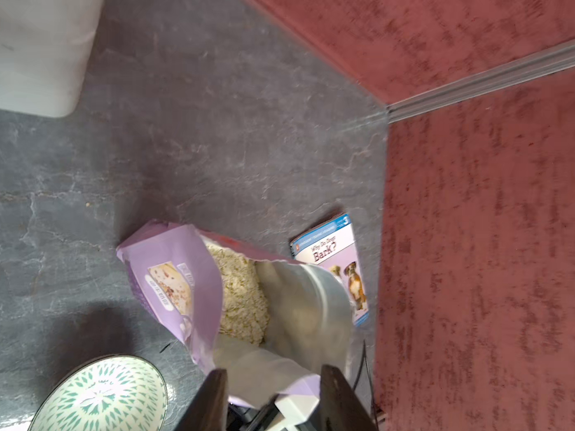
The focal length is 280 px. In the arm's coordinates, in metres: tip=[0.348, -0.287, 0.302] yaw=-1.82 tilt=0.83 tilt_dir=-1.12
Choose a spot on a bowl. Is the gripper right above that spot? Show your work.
Bowl: pixel (97, 422)
Where the gripper would land: (111, 278)
Error right in the image ≈ -0.012 m
Error up in the image ≈ -0.141 m
Image right, in the arm's axes = (cos(yaw), sin(yaw)) = (cos(-1.82), sin(-1.82)) = (-0.247, -0.969)
Image up, in the arm's axes = (-sin(yaw), cos(yaw)) = (0.969, -0.247)
Move = error right · image right + error up · image up = -0.012 · (-0.247, -0.969) + (-0.141) · (0.969, -0.247) = (-0.134, 0.046) m
Target = tip + move = (0.348, -0.287) + (-0.134, 0.046) = (0.214, -0.241) m
Length of the move = √((-0.134)² + 0.046²) = 0.142 m
Lined up (within 0.02 m)? 0.142 ≥ 0.02, so no
